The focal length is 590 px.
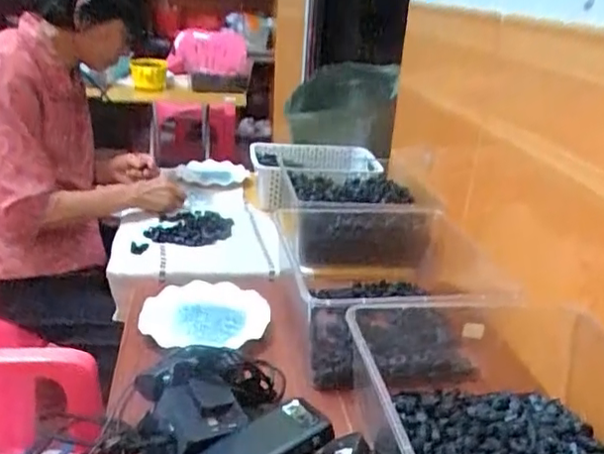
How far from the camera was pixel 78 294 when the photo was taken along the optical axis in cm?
131.7

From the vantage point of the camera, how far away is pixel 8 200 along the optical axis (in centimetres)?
119.5

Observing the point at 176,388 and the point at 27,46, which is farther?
the point at 27,46

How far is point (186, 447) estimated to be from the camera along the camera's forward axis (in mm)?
601

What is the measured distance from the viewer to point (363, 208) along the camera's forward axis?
1.114 meters

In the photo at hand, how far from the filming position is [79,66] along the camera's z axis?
4.630 ft

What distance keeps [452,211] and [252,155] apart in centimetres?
53.3

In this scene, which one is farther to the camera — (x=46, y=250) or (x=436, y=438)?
(x=46, y=250)

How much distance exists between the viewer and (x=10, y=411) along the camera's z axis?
136.3 cm

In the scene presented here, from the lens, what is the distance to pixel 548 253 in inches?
57.34

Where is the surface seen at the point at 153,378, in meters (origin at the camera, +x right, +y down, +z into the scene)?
(-0.168, 0.172, 0.668)

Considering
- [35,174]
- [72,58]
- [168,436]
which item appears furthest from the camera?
[72,58]

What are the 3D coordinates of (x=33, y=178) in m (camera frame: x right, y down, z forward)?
(-0.552, -0.099, 1.205)

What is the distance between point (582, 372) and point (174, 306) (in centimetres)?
57.7

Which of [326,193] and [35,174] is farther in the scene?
[326,193]

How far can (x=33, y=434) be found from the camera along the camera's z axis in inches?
54.07

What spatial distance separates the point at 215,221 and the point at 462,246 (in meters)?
0.579

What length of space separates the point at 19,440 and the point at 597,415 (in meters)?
1.269

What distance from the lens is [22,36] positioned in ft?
3.973

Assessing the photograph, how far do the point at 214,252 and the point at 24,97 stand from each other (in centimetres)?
49.6

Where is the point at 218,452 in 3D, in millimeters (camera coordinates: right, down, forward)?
(-85, 229, 596)

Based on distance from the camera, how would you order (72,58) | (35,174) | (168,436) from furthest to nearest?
(72,58) > (35,174) > (168,436)

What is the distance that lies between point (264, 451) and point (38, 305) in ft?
2.949
